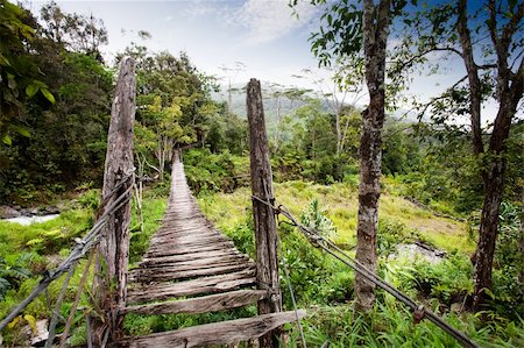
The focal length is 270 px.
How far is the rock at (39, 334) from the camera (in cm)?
347.8
